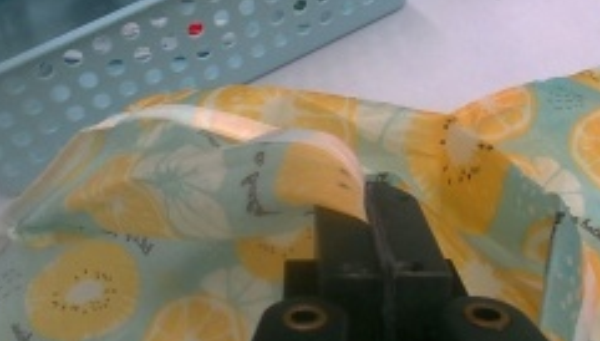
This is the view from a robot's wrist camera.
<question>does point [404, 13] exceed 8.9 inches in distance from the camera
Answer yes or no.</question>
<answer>Yes.</answer>
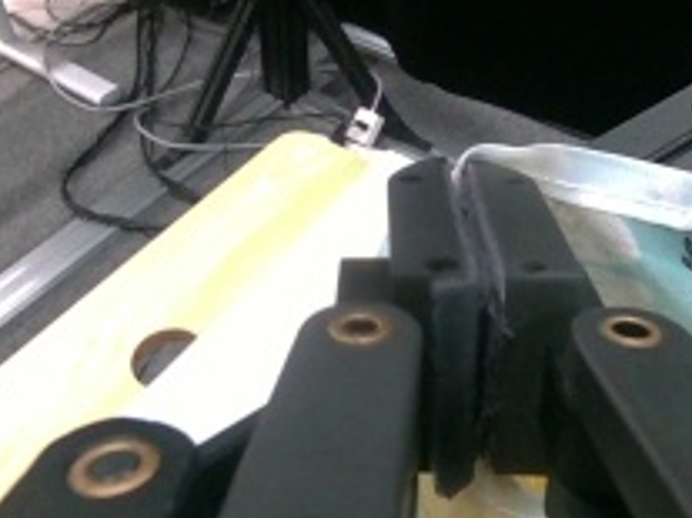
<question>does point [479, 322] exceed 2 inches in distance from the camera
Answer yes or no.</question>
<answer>Yes.</answer>
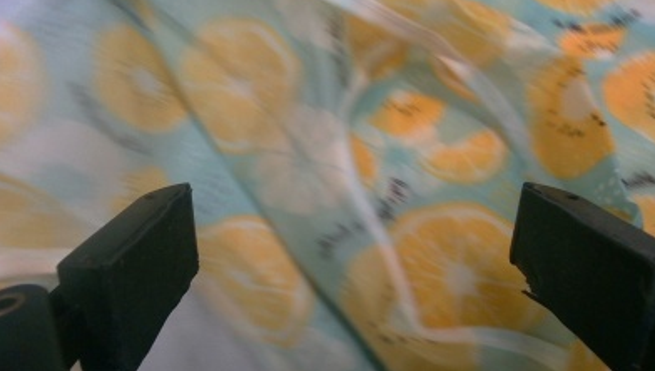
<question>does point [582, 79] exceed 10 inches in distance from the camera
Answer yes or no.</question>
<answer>No.</answer>
